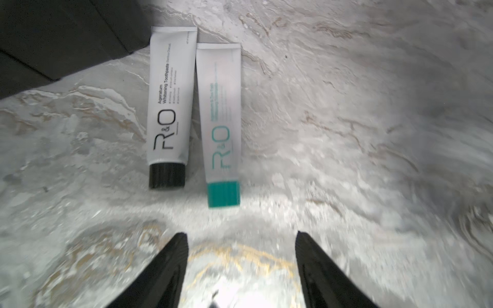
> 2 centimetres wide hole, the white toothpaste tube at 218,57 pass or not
Nope
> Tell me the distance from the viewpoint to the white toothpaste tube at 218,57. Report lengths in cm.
18.5 centimetres, roughly.
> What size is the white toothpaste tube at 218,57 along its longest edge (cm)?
16.2 centimetres, roughly.
